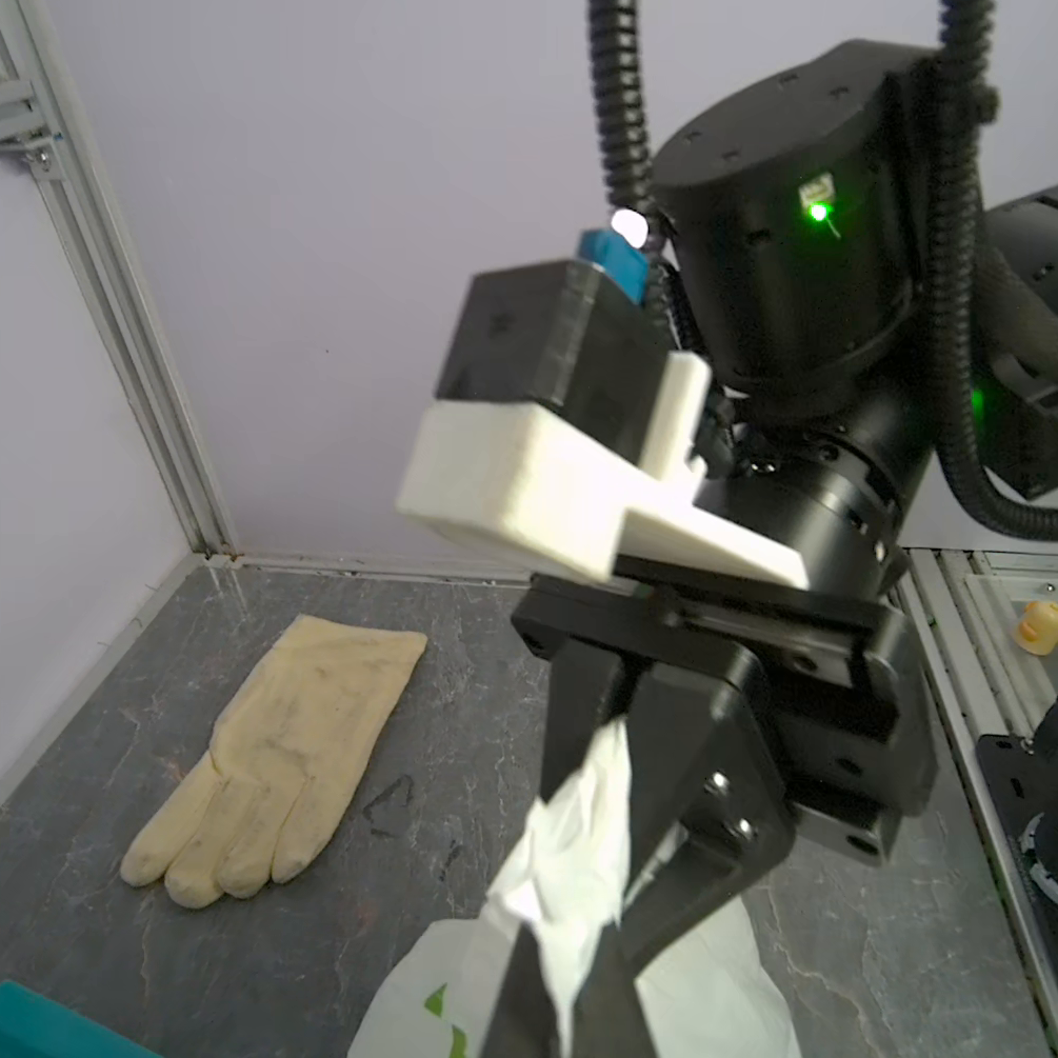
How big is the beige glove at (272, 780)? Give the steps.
Actual span: about 24.3 cm
Opposite edges: (186, 906), (376, 630)
Apparent span = sqrt((376 - 186)^2 + (906 - 630)^2) = 335 px
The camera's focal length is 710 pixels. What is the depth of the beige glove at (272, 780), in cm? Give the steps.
Depth = focal length * actual span / apparent span = 710 * 24.3 / 335 = 51.5 cm
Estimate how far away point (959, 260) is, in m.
0.17
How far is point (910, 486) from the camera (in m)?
0.21
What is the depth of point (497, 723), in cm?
57.0
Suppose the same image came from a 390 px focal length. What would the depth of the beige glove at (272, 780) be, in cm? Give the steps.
Depth = focal length * actual span / apparent span = 390 * 24.3 / 335 = 28.3 cm
